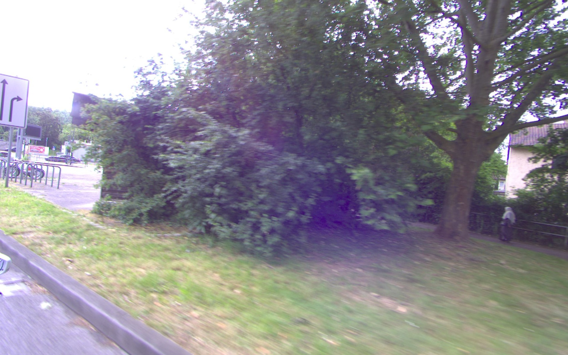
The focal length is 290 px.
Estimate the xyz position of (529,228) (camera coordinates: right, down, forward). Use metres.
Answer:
(12.23, 2.06, 14.64)

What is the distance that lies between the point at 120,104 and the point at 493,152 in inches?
434

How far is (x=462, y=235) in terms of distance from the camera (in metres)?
9.41

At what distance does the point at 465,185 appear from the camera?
9508 mm

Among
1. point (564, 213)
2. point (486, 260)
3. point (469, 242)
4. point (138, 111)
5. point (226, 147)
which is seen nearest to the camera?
point (226, 147)

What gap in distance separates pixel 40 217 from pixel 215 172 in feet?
13.3

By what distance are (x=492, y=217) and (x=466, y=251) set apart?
981 centimetres

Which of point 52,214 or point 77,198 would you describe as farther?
point 77,198

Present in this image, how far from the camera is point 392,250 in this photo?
686cm

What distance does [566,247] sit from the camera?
13.4 m

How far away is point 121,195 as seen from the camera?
7.89m

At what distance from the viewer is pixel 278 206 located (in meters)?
5.33

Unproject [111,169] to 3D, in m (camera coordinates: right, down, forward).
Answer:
(-4.02, -0.36, 6.74)

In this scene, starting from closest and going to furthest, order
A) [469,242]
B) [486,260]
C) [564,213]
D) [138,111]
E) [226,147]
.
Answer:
[226,147] → [138,111] → [486,260] → [469,242] → [564,213]

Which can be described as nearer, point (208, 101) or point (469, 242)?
point (208, 101)

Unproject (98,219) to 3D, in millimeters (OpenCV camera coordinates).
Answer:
(-4203, 737, 6551)

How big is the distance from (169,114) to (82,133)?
261 centimetres

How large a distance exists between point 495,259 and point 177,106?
8557mm

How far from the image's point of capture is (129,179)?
6.98m

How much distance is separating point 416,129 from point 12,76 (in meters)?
12.7

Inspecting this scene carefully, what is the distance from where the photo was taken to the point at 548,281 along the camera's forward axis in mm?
5934

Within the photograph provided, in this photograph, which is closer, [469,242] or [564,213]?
[469,242]

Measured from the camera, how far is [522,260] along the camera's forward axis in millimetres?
7872
